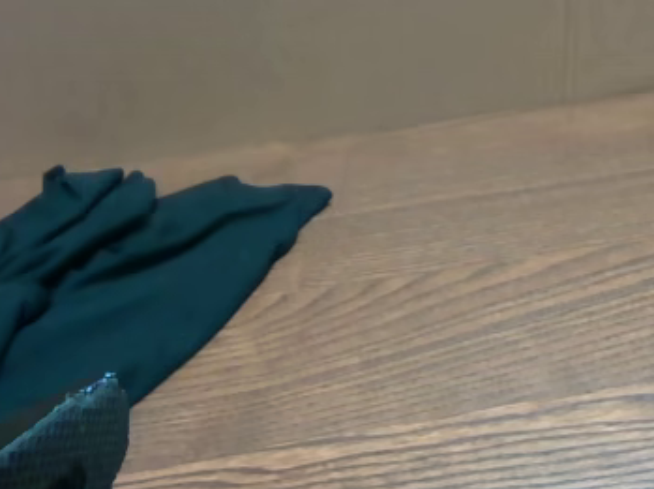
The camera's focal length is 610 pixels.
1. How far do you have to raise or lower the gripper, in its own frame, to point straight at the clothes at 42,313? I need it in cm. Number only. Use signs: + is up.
-16.4
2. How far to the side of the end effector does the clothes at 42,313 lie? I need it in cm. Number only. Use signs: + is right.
-23.8
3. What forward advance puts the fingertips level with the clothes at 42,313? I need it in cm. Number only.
23.7
